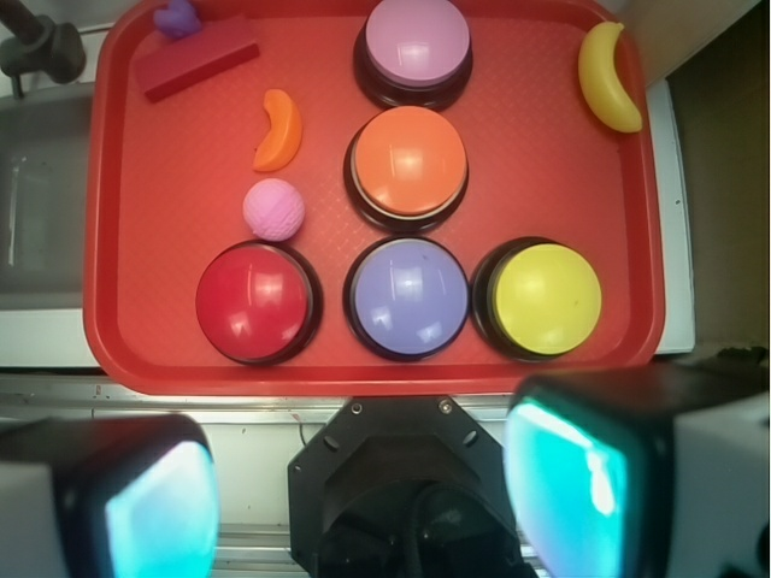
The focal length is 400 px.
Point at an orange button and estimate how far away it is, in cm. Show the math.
Position in the image: (407, 151)
Edges: (396, 107), (423, 216)
Apparent span = √((423 - 396)² + (216 - 107)²) = 112 px
Real span ≈ 7.4 cm
Depth = focal length × real span / apparent span = 400 × 7.4 / 112 = 26.4 cm
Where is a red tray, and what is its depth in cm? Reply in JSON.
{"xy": [571, 181], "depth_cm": 28.8}
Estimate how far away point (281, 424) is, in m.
0.280
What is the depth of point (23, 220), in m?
0.286
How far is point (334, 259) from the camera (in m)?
0.283
